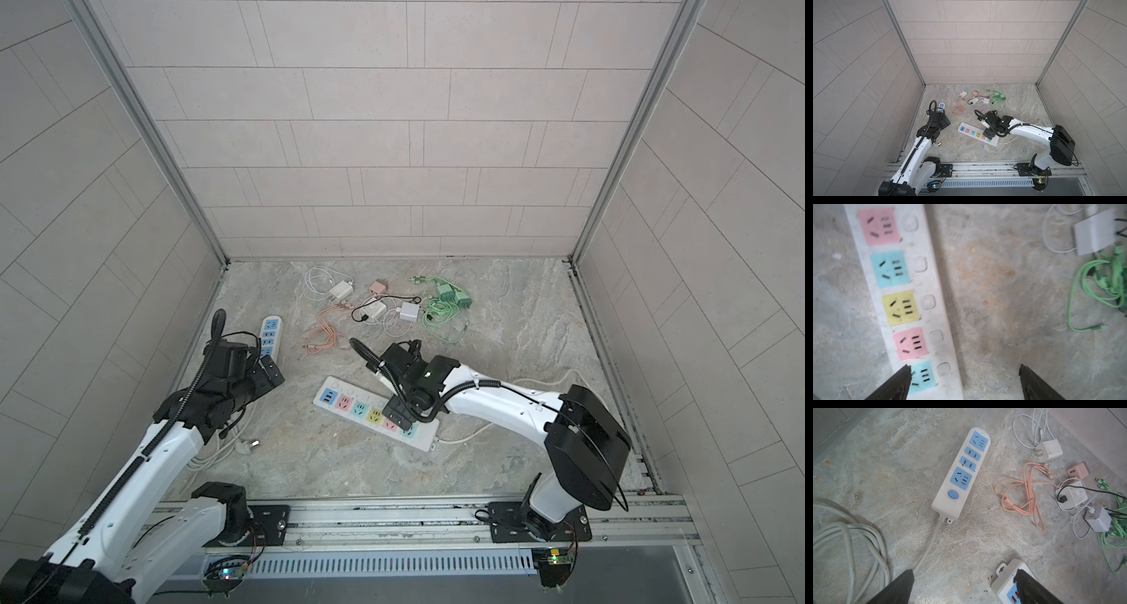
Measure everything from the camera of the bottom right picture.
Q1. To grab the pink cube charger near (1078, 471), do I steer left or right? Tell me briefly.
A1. Right, that's it.

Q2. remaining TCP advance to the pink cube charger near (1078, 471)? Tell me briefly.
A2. 10.3 inches.

